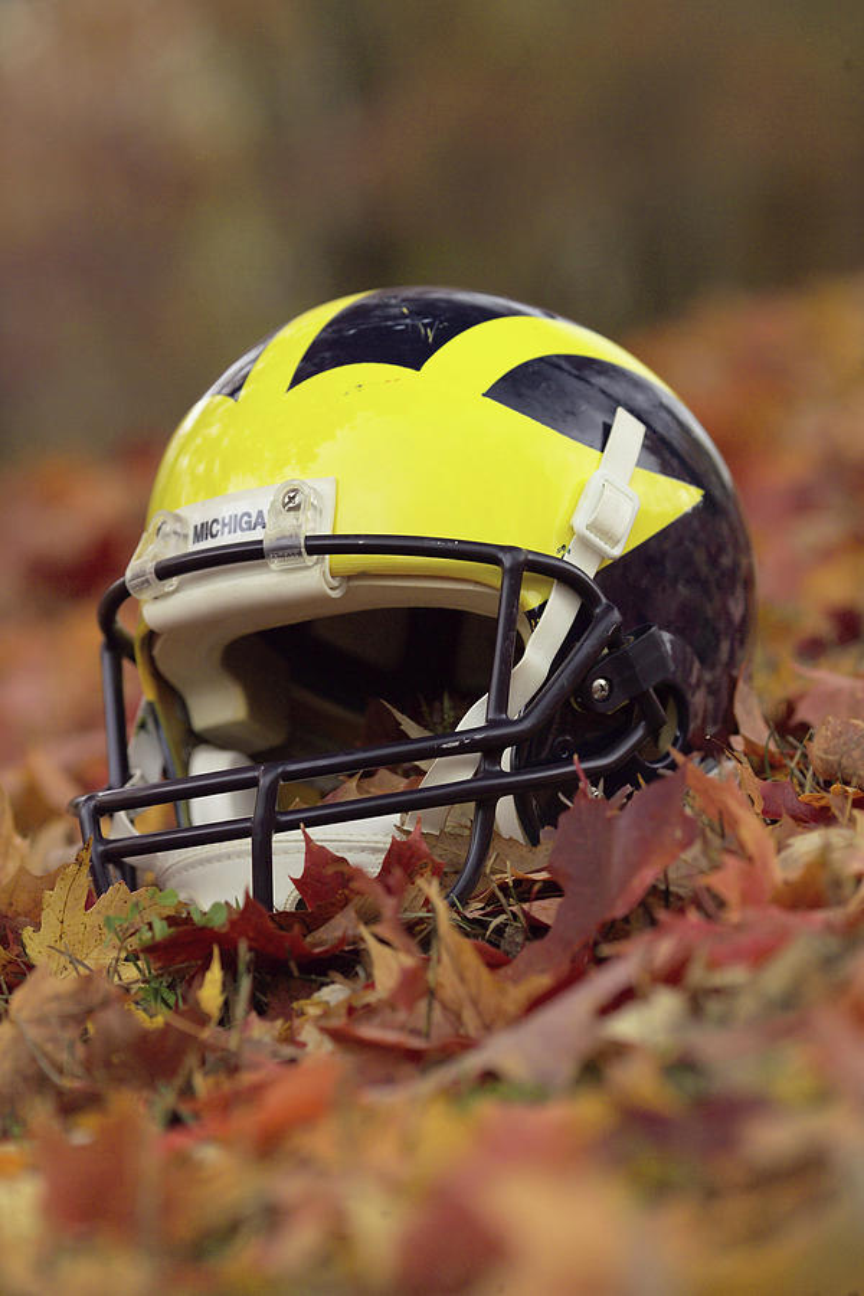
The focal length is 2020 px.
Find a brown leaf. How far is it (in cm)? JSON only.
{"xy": [547, 1033], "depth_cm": 61.1}
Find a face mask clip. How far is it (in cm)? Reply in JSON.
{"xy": [154, 552], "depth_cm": 85.3}
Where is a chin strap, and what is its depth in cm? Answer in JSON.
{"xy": [563, 604], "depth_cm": 82.0}
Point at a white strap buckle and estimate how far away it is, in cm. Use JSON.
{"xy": [605, 514], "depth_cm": 83.4}
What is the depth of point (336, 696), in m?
1.031
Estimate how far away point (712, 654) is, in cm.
88.1
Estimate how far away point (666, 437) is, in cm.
88.4
